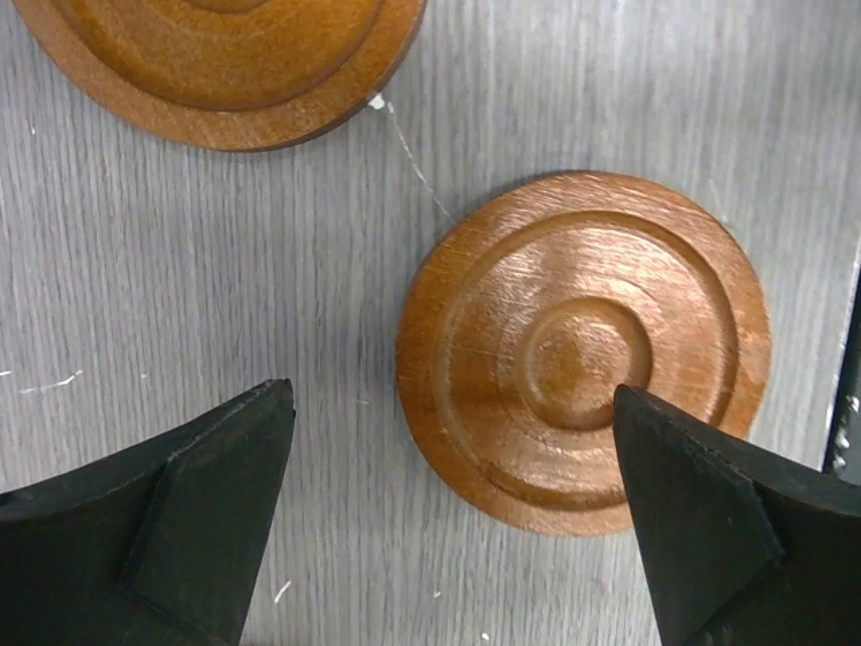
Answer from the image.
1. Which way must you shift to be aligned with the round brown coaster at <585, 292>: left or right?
right
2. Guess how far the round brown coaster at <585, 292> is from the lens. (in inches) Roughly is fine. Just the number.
7
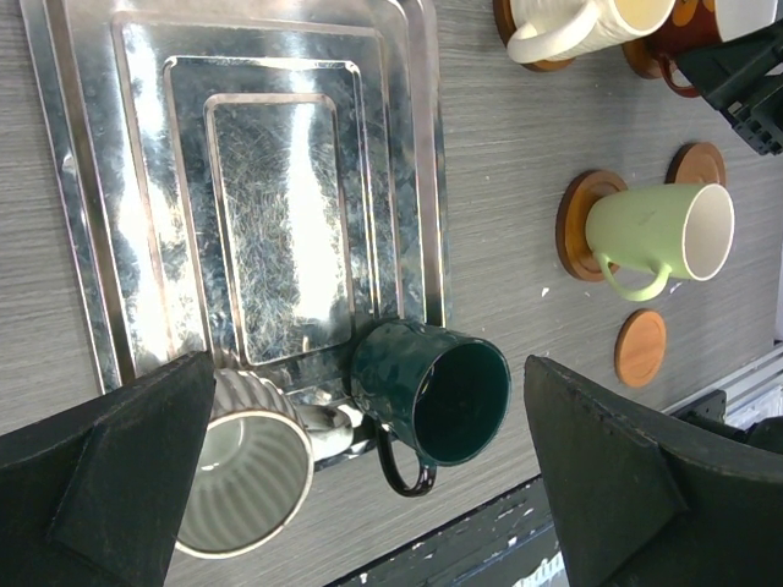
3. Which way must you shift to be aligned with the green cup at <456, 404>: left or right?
right
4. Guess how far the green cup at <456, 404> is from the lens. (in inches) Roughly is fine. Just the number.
16
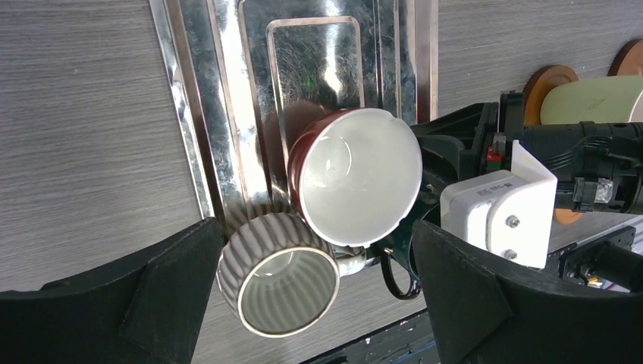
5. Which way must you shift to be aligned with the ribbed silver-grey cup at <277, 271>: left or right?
left
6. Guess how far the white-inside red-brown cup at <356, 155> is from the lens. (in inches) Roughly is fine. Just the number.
13
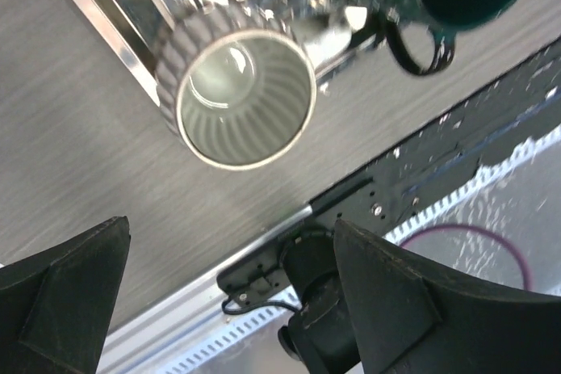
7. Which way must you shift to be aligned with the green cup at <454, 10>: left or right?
right
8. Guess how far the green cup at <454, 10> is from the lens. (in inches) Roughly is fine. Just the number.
8
